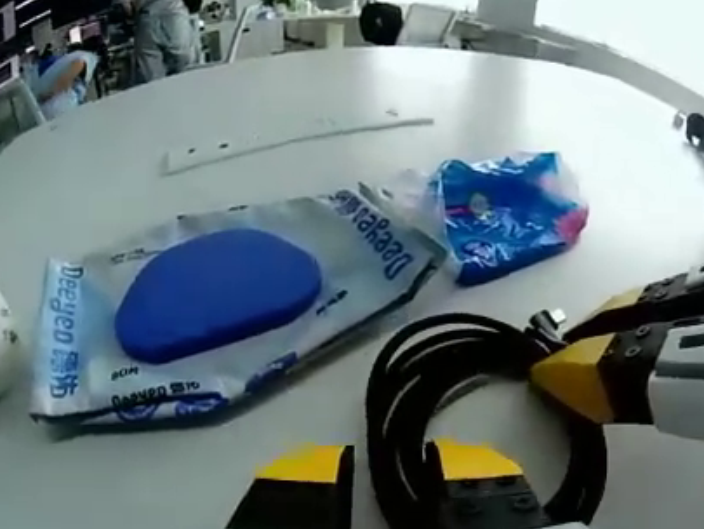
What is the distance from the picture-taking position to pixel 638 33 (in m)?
1.422

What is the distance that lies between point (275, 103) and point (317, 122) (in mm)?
102

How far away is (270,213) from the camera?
22.8 centimetres

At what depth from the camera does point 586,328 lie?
13.5 cm

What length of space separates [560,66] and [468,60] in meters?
0.543

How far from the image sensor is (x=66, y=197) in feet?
0.956

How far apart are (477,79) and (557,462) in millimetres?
678

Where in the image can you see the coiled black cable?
[482,392]

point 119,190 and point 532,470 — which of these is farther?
point 119,190

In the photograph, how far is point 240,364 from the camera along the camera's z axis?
15.0 cm

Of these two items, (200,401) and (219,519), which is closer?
(219,519)

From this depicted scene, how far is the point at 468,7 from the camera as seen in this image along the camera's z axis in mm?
2570

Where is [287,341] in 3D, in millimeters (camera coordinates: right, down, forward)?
(-28, 33, 157)

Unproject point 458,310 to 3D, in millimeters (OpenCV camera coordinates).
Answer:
(55, 24, 185)

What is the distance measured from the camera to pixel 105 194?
0.287 metres

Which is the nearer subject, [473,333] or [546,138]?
[473,333]

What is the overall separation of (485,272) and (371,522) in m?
0.143

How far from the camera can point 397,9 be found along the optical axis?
186.8 centimetres
